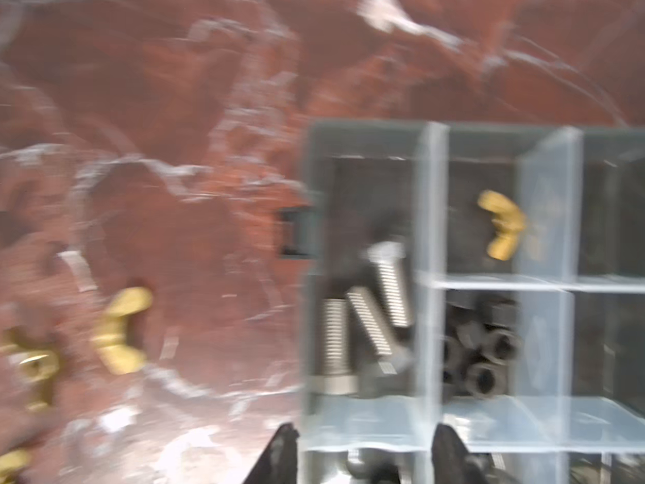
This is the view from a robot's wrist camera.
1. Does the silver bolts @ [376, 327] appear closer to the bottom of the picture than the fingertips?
No
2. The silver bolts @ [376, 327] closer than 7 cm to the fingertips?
No
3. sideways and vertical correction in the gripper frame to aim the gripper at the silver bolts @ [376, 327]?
Right 0.6 cm, then down 4.6 cm
